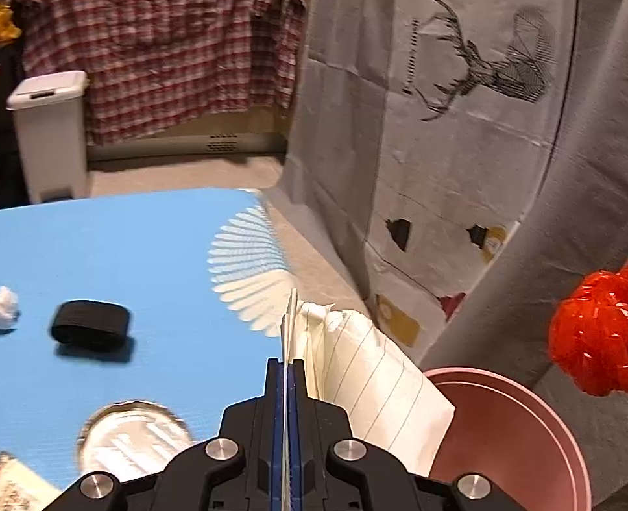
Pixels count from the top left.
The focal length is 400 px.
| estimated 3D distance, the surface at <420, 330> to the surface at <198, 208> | 431 millimeters. |
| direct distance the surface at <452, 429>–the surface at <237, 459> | 410 millimeters. |
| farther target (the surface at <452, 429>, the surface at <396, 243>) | The surface at <396, 243>. |
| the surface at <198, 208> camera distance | 463 millimeters. |
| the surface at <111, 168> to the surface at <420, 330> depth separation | 456 millimeters. |
